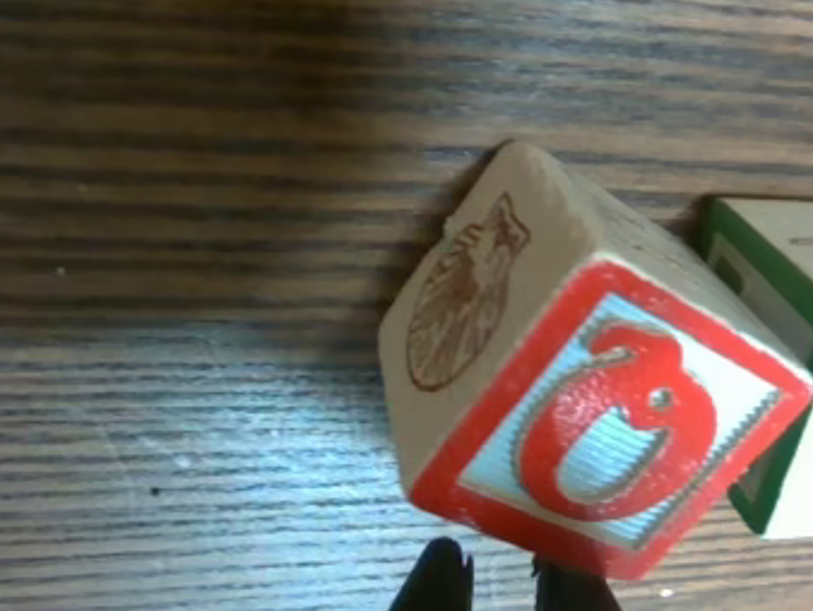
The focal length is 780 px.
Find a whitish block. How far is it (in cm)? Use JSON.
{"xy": [595, 386], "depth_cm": 6.7}
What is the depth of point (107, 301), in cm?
8.8
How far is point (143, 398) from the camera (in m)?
0.095
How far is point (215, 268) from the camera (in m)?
0.089
